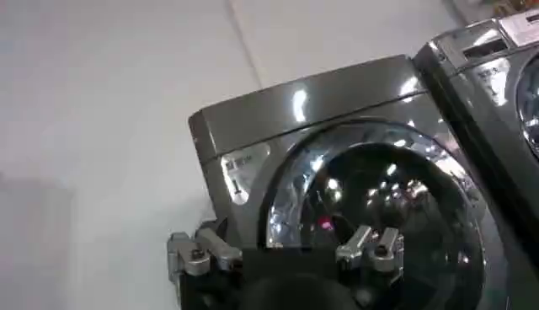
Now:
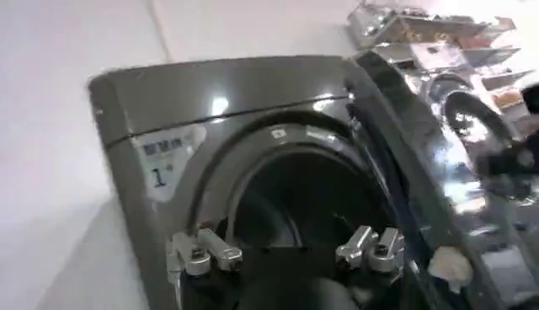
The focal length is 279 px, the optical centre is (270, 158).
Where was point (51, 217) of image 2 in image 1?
[177, 207]
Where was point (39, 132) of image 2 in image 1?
[165, 143]
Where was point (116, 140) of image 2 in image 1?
[207, 160]
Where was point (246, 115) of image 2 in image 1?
[307, 129]
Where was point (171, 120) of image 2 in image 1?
[244, 141]
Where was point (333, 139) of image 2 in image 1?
[390, 143]
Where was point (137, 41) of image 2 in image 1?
[229, 57]
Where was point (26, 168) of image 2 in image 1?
[160, 171]
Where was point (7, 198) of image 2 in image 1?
[150, 193]
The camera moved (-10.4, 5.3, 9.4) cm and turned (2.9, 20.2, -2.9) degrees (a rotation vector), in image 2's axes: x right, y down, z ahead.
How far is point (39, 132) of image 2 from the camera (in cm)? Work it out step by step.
Same point in image 1: (165, 143)
Lens distortion: small
With the camera's turn undone = (165, 143) rotated by (-2.9, -20.2, 2.9) degrees = (30, 146)
Shift in y = 146 - 132 = 14 px
Pixels from centre = 146 - 158 = -12 px
Depth = (focal length × move down - pixels from centre × move ahead) / shift = (279 × 5.3 - (-12) × 9.4) / 14 = (1478.7 - (-112.8)) / 14 = 1591.5 / 14 = 113.7 cm
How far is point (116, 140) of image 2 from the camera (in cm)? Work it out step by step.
Same point in image 1: (207, 160)
Lens distortion: small
With the camera's turn undone = (207, 160) rotated by (-2.9, -20.2, 2.9) degrees = (89, 169)
Shift in y = 169 - 140 = 29 px
Pixels from centre = 169 - 158 = 11 px
Depth = (focal length × move down - pixels from centre × move ahead) / shift = (279 × 5.3 - 11 × 9.4) / 29 = (1478.7 - 103.4) / 29 = 1375.3 / 29 = 47.4 cm
